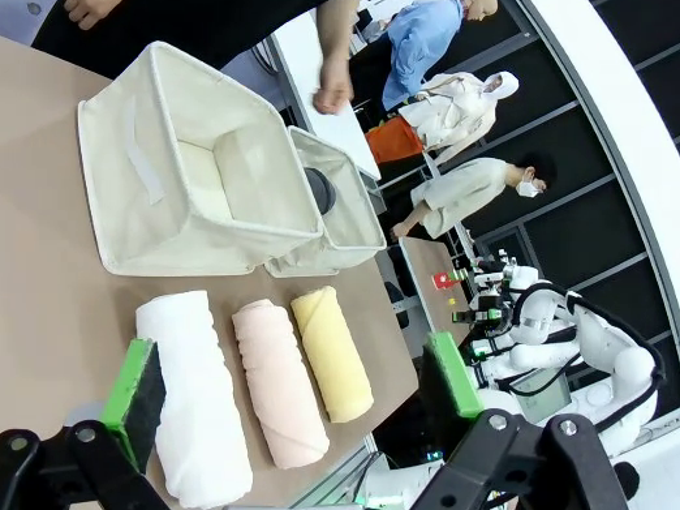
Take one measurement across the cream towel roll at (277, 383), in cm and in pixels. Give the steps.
Physical span ≈ 7.6 cm
Endpoints: (250, 393), (308, 374)
Span in the image = √((308 - 250)² + (393 - 374)²) = 61 px
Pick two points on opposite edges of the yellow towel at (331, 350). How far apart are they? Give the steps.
Physical span ≈ 20.9 cm
Endpoints: (310, 292), (355, 417)
Span in the image = √((355 - 310)² + (417 - 292)²) = 133 px
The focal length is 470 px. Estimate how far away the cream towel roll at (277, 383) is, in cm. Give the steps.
Depth = focal length × physical span / span in the image = 470 × 7.6 / 61 = 58.6 cm
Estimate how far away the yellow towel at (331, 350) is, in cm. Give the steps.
Depth = focal length × physical span / span in the image = 470 × 20.9 / 133 = 73.9 cm
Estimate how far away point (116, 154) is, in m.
0.48
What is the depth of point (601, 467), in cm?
7.1
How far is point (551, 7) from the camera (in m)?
3.27
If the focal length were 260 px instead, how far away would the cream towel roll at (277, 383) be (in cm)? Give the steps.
Depth = focal length × physical span / span in the image = 260 × 7.6 / 61 = 32.4 cm
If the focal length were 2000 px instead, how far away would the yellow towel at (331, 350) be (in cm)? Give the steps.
Depth = focal length × physical span / span in the image = 2000 × 20.9 / 133 = 314.3 cm
